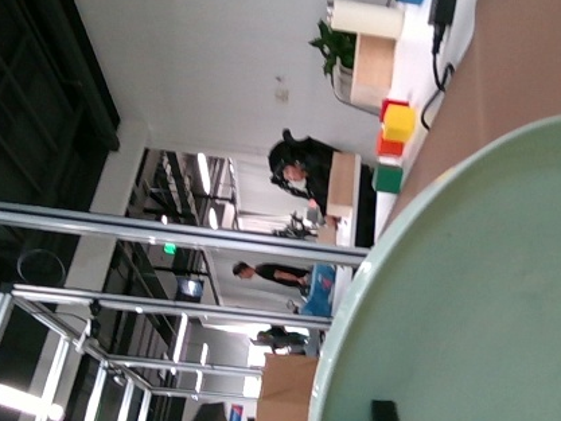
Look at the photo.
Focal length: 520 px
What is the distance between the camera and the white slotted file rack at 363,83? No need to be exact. no white slotted file rack in view
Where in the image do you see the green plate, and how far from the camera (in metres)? 542,332, 0.17 metres
